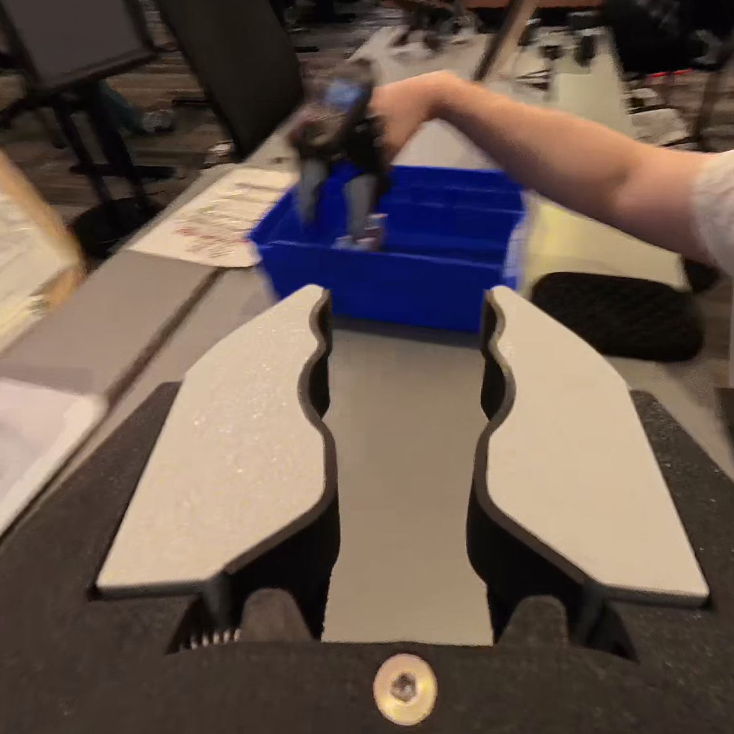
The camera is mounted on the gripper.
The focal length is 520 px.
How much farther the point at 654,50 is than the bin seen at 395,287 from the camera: 1326 mm.
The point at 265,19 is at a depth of 1395 mm.
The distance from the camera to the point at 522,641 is 58 mm.
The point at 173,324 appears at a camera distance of 636 mm.
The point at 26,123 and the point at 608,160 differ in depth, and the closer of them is the point at 608,160.
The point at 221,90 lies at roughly 1229 mm from the camera.
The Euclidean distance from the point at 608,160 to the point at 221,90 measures 1053 mm.
